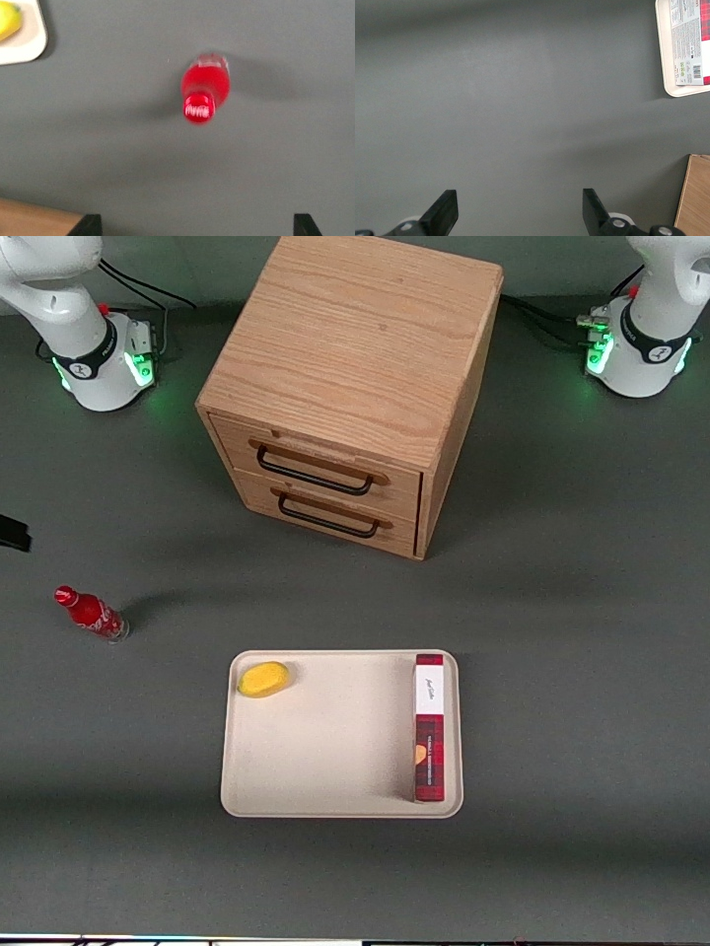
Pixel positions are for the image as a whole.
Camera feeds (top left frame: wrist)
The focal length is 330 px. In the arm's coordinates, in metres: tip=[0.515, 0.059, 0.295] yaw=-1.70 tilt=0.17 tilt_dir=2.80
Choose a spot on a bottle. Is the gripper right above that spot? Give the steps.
Bottle: at (204, 88)
Where the gripper would land: (215, 83)
Error right in the picture ~ -0.004 m
Error up in the picture ~ 0.029 m
Picture right, in the arm's axes = (cos(yaw), sin(yaw)) = (cos(-1.70), sin(-1.70)) = (-0.129, -0.992)
Picture up, in the arm's axes = (-sin(yaw), cos(yaw)) = (0.992, -0.129)
Move = error right * picture right + error up * picture up = -0.004 * (-0.129, -0.992) + 0.029 * (0.992, -0.129) = (0.029, 0.000) m
New position = tip + move = (0.515, 0.059) + (0.029, 0.000) = (0.544, 0.059) m
Length of the move = sqrt(0.029**2 + 0.000**2) = 0.029 m
Lined up (within 0.02 m)? 0.029 >= 0.02, so no
